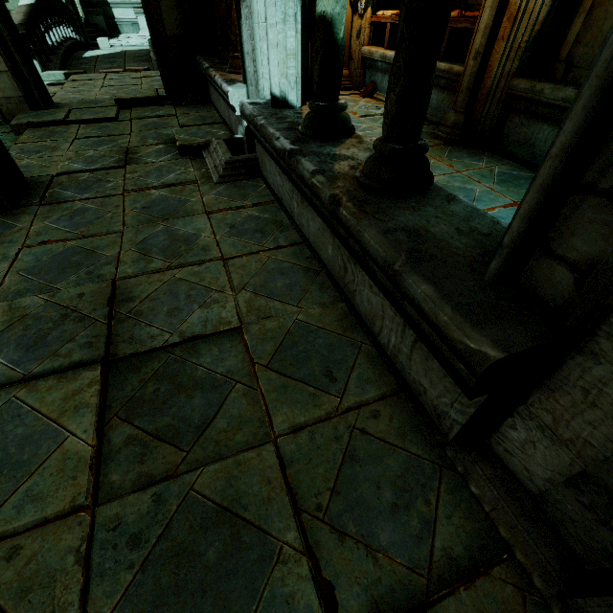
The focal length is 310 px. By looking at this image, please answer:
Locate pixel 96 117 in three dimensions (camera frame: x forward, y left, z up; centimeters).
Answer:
(536, 367, 331)

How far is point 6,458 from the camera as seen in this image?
142 centimetres

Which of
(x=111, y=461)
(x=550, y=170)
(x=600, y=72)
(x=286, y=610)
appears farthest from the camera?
(x=111, y=461)

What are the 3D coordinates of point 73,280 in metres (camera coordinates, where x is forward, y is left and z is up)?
(2.35, 1.79, 0.20)

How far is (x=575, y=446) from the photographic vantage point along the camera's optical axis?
0.98 m

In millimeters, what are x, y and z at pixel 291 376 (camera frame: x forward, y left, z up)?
(1740, 84, -400)

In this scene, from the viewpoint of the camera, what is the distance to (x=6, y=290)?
7.42ft

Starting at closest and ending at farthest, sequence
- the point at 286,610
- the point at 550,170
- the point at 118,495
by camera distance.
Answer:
the point at 550,170 < the point at 286,610 < the point at 118,495

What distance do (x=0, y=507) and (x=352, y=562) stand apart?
4.84ft

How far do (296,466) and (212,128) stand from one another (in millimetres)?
4865

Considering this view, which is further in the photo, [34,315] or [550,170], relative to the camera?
[34,315]

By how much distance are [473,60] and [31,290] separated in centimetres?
558

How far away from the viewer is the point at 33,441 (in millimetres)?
1480

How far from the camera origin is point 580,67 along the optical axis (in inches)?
145

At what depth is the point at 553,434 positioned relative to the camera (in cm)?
104

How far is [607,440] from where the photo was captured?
2.91ft

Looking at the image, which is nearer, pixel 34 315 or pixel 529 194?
pixel 529 194

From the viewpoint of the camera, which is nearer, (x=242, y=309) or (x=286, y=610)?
(x=286, y=610)

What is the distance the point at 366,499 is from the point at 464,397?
61 centimetres

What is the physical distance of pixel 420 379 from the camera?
1532 mm

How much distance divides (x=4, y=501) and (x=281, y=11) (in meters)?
3.63

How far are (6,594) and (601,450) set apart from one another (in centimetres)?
207

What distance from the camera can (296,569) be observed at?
1.14 metres
